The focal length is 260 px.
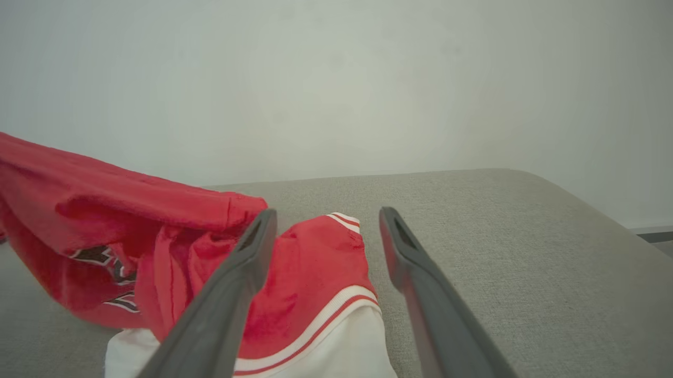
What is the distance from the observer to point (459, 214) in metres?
0.327

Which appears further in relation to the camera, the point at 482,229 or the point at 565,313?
the point at 482,229

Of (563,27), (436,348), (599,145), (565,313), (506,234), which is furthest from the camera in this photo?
(599,145)

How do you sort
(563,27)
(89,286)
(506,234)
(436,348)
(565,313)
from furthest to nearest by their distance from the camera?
(563,27) → (506,234) → (89,286) → (565,313) → (436,348)

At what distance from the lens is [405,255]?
8.5 centimetres

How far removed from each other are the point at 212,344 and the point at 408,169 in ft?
2.016

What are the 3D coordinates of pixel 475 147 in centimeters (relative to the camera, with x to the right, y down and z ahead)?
(32.2, -14.3, 59.5)

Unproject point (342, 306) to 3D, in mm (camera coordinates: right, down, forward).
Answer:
(3, 67, 174)

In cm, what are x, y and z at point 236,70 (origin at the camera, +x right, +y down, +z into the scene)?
(-21.3, -29.5, 54.0)

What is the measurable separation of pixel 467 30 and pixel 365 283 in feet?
1.834

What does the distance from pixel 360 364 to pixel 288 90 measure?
1.783 feet

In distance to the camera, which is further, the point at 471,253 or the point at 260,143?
the point at 260,143

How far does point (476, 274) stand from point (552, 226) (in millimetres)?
146

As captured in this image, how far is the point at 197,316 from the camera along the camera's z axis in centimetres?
6.4

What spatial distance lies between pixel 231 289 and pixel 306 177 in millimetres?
582

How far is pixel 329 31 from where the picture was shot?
0.504 meters

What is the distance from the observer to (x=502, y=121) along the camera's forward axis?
1.857ft

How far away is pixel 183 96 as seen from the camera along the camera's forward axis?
0.567 m

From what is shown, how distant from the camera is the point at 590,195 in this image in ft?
2.061

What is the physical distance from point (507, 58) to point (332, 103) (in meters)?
0.371

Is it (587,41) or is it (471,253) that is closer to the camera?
(471,253)

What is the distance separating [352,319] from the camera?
172 mm

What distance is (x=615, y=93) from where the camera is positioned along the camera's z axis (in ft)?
1.728
